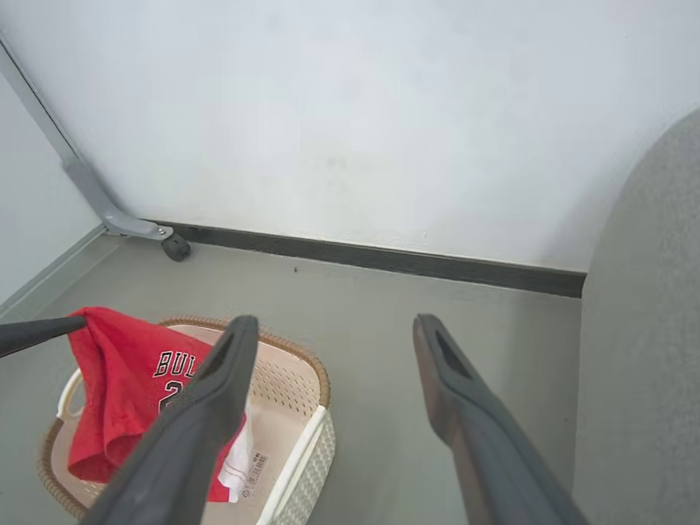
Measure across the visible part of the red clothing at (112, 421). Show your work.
Actual size ≈ 13.7 cm
Edge pixels: (94, 480), (145, 322)
Size in the image = √((145 − 94)² + (480 − 322)²) = 166 px
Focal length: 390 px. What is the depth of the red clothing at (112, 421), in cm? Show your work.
Depth = focal length × actual size / size in the image = 390 × 13.7 / 166 = 32.2 cm
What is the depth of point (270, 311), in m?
0.70
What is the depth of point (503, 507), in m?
0.07
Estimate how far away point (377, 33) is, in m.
0.44
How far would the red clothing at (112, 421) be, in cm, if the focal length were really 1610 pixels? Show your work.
Depth = focal length × actual size / size in the image = 1610 × 13.7 / 166 = 132.9 cm
